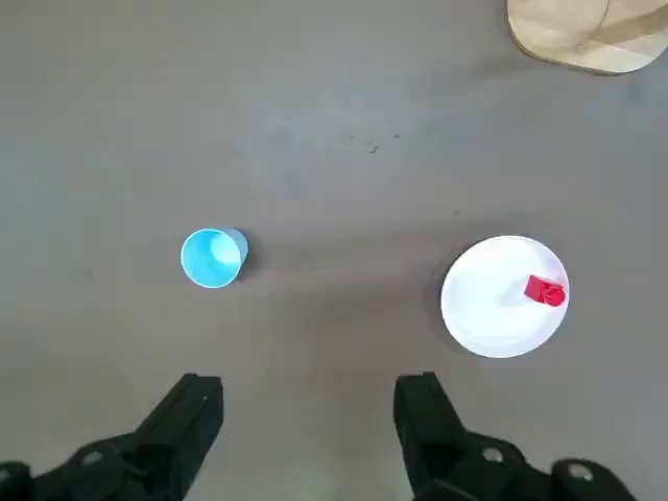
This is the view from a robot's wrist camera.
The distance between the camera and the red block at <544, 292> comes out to 56.9 cm.
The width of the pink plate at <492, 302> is 18.1 cm.
